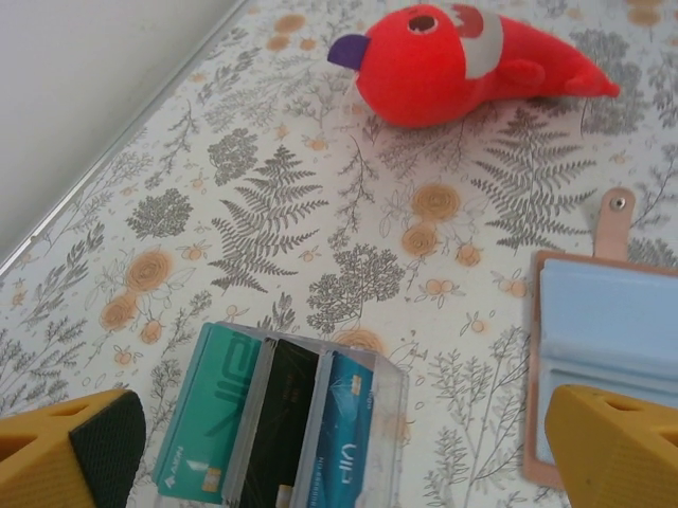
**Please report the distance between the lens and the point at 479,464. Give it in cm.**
25.2cm

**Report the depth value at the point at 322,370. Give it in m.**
0.239m

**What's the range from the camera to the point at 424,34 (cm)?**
32.1cm

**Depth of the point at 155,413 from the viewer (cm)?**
29.4cm

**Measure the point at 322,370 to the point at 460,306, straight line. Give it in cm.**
12.1cm

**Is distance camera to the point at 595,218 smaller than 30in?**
yes

